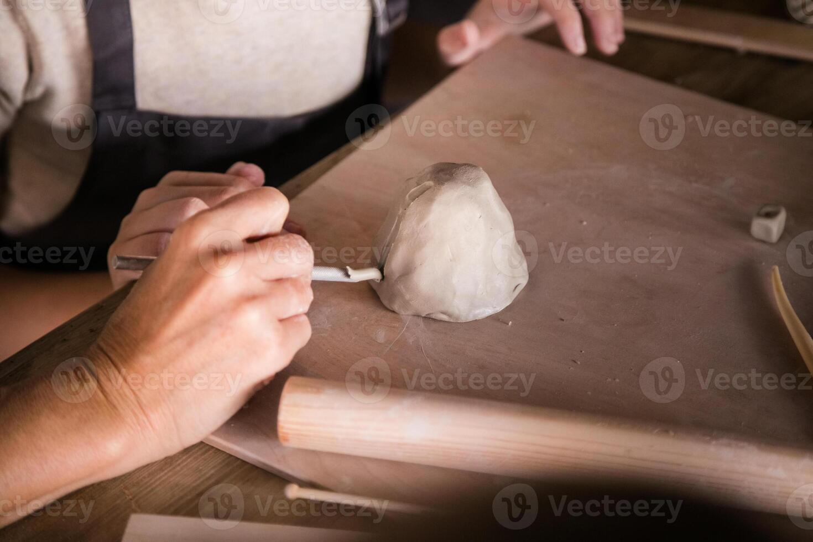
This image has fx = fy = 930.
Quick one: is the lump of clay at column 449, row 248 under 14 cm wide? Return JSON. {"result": true}
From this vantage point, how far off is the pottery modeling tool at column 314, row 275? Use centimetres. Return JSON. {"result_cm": 52.0}
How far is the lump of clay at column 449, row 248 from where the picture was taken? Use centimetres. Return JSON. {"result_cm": 52.8}
